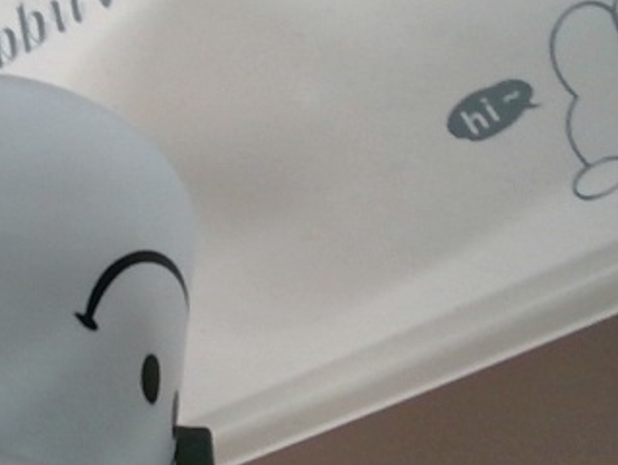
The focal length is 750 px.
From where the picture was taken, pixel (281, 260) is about 26.7cm away.
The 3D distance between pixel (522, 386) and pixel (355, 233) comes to 8.7cm.
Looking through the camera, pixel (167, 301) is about 14.0cm away.
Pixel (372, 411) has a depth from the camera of 27.9cm.
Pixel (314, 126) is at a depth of 25.1cm.
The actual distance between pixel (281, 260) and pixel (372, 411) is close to 6.5cm.
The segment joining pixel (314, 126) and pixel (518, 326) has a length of 10.2cm.
